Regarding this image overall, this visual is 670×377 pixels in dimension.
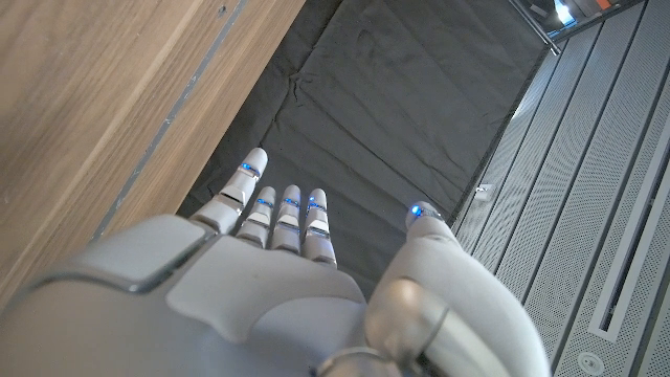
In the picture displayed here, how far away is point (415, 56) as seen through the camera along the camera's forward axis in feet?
2.695

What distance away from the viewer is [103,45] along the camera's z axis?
0.170 metres

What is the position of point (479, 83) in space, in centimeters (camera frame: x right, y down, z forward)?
(57.9, -39.7, 89.8)

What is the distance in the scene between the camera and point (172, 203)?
480mm

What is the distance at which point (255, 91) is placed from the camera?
648 millimetres

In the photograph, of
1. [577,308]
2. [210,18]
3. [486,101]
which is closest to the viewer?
[210,18]

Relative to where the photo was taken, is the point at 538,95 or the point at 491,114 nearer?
the point at 491,114

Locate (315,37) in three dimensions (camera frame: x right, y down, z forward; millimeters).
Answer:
(-45, -439, 703)

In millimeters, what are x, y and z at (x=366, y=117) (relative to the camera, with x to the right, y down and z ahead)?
(125, -241, 792)

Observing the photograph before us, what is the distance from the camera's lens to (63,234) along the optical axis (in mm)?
236

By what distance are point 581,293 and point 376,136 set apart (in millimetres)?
1165

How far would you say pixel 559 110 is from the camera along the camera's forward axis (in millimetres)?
1585

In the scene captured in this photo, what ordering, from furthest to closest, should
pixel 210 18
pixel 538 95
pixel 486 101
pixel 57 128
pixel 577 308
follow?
pixel 538 95, pixel 577 308, pixel 486 101, pixel 210 18, pixel 57 128

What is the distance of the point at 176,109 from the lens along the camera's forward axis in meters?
0.306

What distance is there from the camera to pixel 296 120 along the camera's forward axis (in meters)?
0.700

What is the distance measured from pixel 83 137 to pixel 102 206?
4.28 inches

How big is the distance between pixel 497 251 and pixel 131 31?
1.821 metres

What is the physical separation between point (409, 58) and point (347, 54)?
9.41 inches

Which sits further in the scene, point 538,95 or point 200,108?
point 538,95

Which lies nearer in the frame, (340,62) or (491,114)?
(340,62)

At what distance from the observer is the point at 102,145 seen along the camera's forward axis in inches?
8.69

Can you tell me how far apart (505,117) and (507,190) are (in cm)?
89.9

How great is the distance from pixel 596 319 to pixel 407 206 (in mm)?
935
